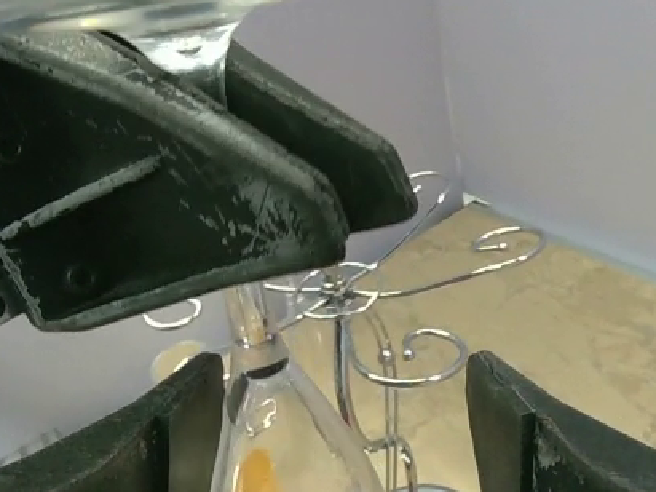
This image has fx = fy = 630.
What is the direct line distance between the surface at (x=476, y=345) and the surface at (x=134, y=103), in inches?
Around 28.1 in.
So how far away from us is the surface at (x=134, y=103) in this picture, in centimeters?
Around 10.3 cm.
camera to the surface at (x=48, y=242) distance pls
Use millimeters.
Around 130 mm.
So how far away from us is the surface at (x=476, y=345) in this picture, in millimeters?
Around 767 mm.
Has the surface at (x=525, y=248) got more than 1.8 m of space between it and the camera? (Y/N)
N.
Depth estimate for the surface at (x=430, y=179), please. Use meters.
Around 1.046 m.
